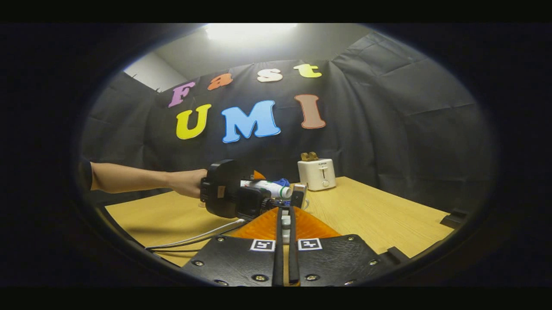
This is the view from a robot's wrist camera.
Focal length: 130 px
**Question:** Of the surface at (x=344, y=214) and the surface at (x=377, y=128), which is a longer way from the camera?
**Answer:** surface at (x=377, y=128)

**Question:** Can you tell if the surface at (x=195, y=208) is more than 40 inches away from the camera? Reply YES or NO.
**Answer:** NO

**Question:** Straight-line distance, the surface at (x=195, y=208) to the surface at (x=377, y=128), in inches? Number only.
**Answer:** 41.9

